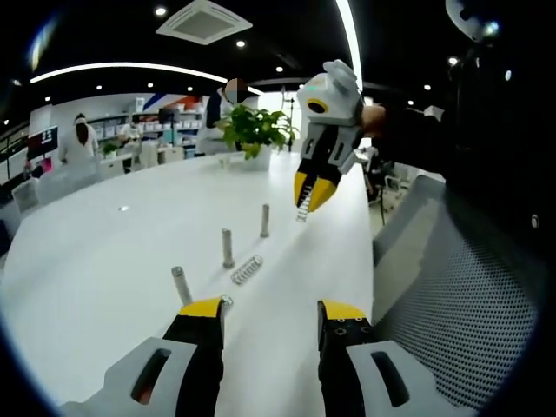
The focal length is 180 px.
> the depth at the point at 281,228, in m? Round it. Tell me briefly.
Approximately 0.36 m.
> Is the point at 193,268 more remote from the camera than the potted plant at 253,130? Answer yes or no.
No
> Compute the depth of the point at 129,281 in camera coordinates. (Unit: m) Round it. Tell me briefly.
Maybe 0.18 m.
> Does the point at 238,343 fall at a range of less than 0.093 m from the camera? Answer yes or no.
No
